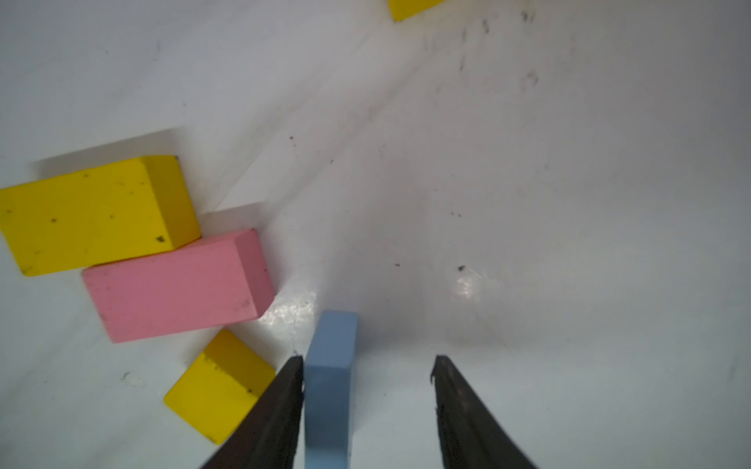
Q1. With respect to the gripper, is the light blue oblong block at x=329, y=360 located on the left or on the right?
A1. Left.

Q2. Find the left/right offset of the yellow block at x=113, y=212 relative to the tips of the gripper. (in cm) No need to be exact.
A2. Left 8cm.

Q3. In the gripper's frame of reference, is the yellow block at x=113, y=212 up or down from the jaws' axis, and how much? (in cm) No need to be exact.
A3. Up 5cm.

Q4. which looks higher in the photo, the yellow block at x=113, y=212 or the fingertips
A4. The yellow block at x=113, y=212.

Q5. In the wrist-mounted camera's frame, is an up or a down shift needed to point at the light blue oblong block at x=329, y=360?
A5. Up.

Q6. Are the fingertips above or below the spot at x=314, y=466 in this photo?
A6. Above.

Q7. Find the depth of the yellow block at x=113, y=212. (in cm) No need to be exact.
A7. 9cm.

